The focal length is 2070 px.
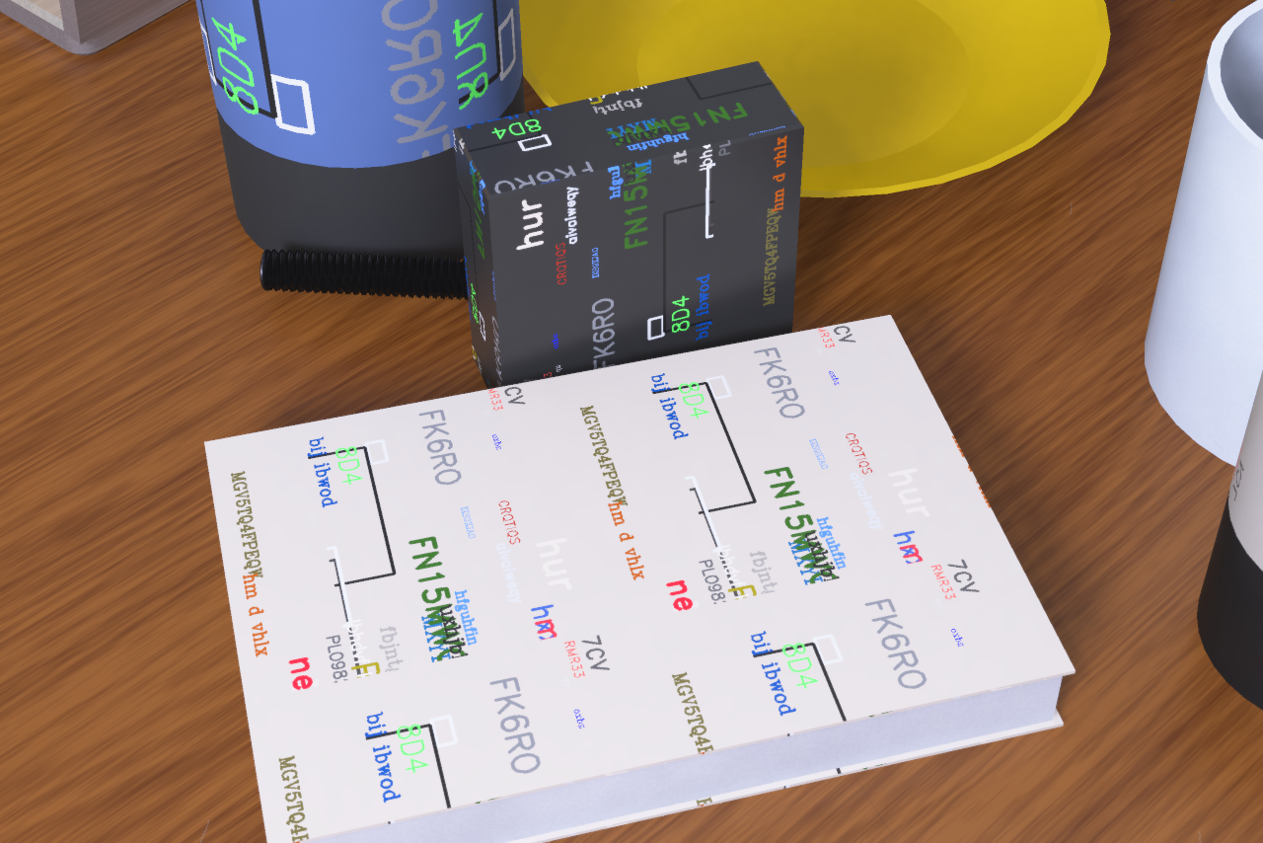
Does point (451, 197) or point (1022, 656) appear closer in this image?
point (1022, 656)

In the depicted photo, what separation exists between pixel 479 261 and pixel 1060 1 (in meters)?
0.234

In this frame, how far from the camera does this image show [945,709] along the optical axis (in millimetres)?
462

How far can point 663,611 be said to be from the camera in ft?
1.558

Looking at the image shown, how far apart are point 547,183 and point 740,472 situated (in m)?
0.084

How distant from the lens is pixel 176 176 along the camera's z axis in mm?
624

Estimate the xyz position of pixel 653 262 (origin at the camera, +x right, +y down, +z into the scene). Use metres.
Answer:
(0.006, -0.040, 0.522)

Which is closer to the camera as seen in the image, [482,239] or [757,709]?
[757,709]

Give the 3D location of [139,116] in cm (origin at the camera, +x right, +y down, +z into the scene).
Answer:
(-15.3, -9.5, 64.5)

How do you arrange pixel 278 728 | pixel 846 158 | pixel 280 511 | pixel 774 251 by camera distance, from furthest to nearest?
pixel 846 158 > pixel 774 251 > pixel 280 511 > pixel 278 728

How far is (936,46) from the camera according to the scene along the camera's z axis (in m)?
0.660

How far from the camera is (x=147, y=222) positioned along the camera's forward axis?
608mm

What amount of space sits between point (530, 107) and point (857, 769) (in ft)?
0.868

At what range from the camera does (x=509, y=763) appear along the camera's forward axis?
445 millimetres

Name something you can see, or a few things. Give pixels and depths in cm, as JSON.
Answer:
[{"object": "book", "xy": [620, 595], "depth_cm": 47.8}]

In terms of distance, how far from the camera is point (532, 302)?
1.697 feet

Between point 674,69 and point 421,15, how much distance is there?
13.7 cm

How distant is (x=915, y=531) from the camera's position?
49.1 cm
